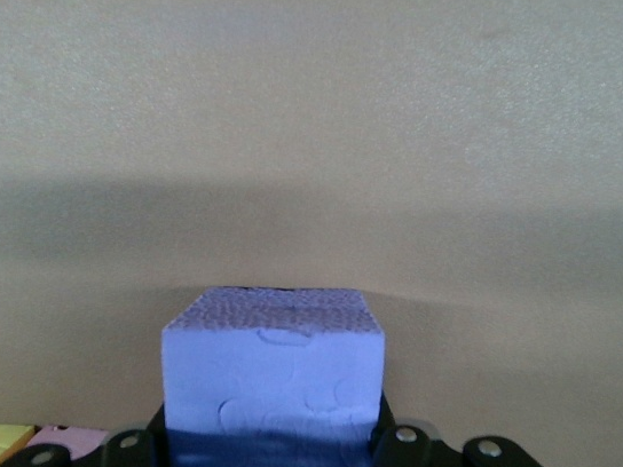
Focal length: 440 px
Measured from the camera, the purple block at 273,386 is 11.3 cm away.
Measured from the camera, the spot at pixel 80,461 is 11.2 cm away.
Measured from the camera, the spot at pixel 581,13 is 15.2 cm away.
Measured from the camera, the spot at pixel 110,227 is 17.1 cm away.
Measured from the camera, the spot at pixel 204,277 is 17.3 cm away.
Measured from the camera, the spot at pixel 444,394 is 17.8 cm away.
